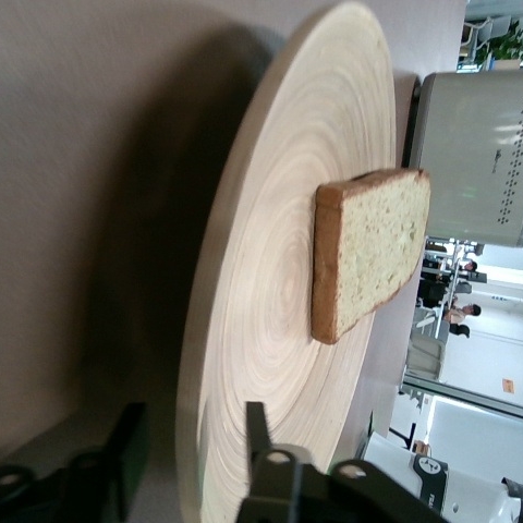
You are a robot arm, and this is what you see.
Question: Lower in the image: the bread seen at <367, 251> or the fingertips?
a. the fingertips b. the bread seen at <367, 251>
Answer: a

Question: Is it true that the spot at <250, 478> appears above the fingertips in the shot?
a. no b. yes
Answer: a

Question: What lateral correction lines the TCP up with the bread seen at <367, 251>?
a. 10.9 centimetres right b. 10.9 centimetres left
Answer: a

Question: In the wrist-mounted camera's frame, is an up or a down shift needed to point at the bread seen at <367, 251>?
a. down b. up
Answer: b

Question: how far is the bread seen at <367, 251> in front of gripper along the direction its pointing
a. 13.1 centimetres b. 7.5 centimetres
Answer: a

